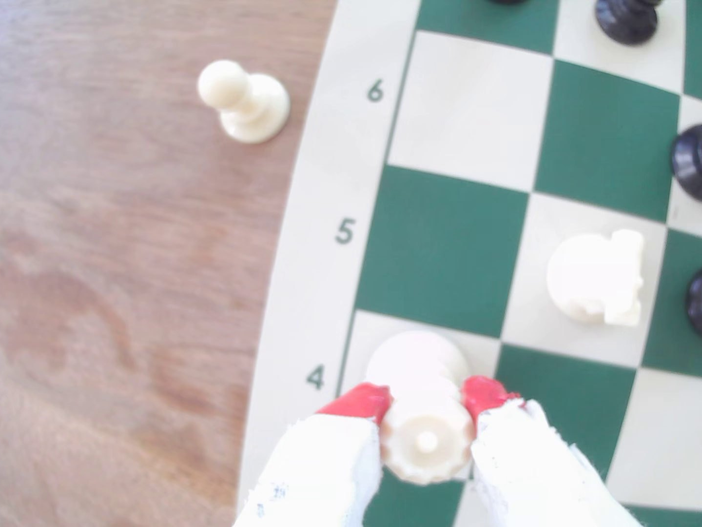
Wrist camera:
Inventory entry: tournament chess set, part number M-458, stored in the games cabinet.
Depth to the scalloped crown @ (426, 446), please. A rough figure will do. roughly 0.10 m
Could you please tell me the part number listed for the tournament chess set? The part number listed is M-458.
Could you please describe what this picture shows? A gripper with red-tipped fingers holds a white chess piece over a green and white board on a wooden surface, with other white and black pieces nearby.
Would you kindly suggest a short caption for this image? Gripper grasping a white chess piece
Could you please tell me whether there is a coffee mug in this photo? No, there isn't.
